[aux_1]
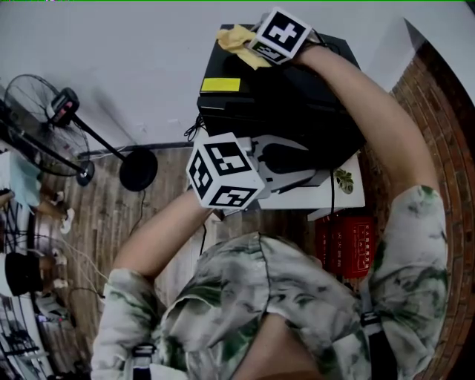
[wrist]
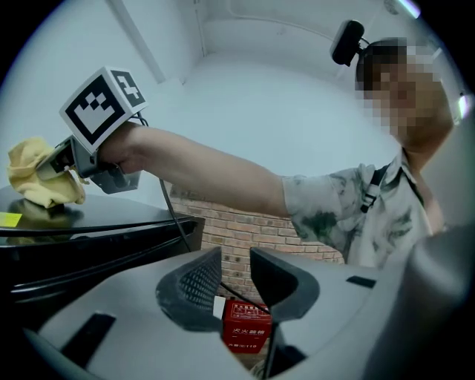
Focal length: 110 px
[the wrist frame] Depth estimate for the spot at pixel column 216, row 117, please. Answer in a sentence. As far as I can tell, the spot at pixel column 216, row 117 is 726 millimeters from the camera.
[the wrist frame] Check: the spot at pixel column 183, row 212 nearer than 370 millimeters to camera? no
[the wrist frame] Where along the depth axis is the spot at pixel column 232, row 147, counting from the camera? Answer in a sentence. The range from the camera to the spot at pixel column 232, row 147 is 691 millimeters.
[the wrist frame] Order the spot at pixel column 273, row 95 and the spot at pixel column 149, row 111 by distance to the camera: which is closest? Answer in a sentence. Of the two, the spot at pixel column 273, row 95 and the spot at pixel column 149, row 111, the one nearest the camera is the spot at pixel column 149, row 111.
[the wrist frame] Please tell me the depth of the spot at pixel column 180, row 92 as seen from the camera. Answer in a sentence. Seen from the camera, the spot at pixel column 180, row 92 lies at a depth of 745 millimeters.
